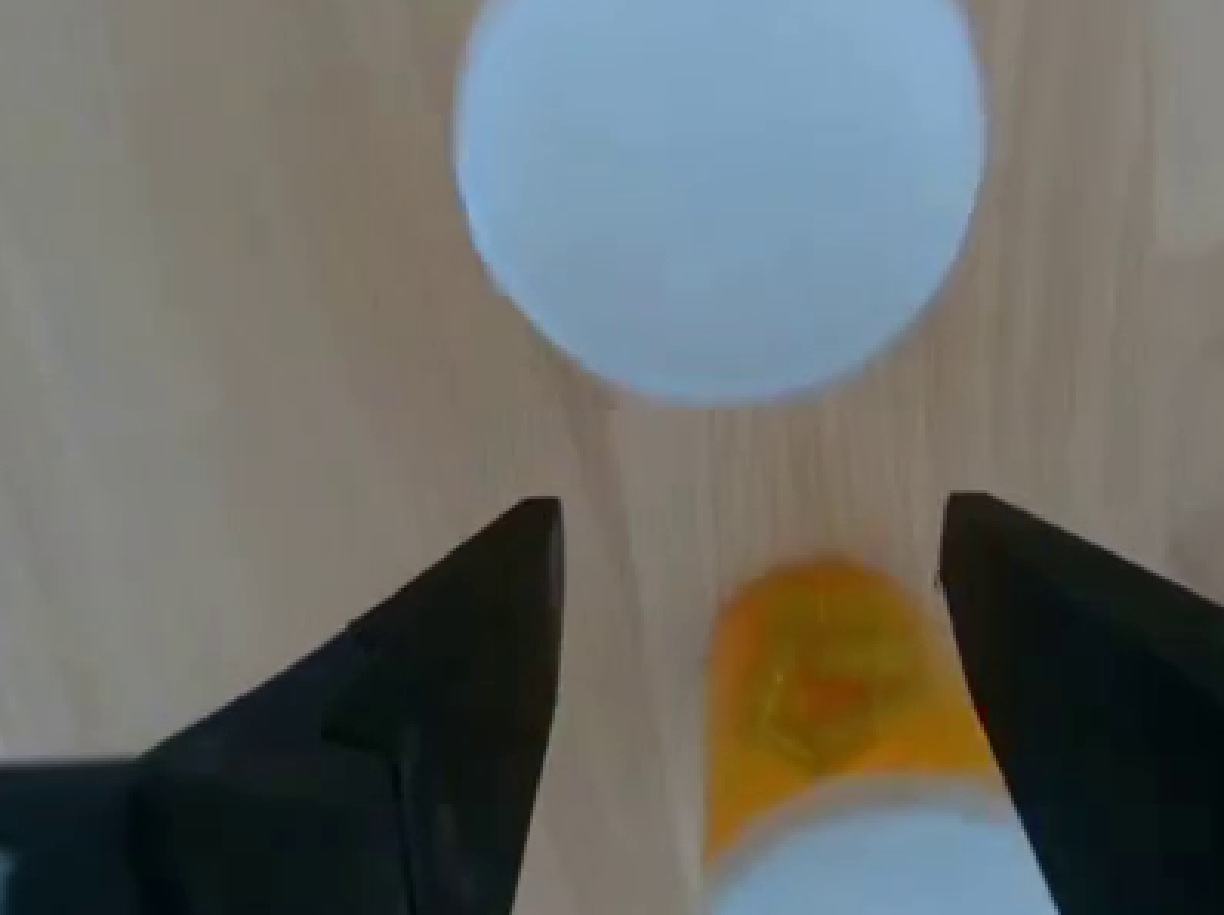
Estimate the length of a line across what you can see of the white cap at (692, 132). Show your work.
Real span ≈ 4.5 cm
Edges: (457, 132), (981, 132)
Apparent span = 981 - 457 = 524 px
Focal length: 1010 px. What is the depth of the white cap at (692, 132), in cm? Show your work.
Distance from the camera = focal length · real span / apparent span = 1010 · 4.5 / 524 = 8.7 cm
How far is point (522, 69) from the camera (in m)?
0.086
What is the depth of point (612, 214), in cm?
8.8
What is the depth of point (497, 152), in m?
0.088
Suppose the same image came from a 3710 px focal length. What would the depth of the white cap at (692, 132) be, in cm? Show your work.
Distance from the camera = focal length · real span / apparent span = 3710 · 4.5 / 524 = 31.9 cm
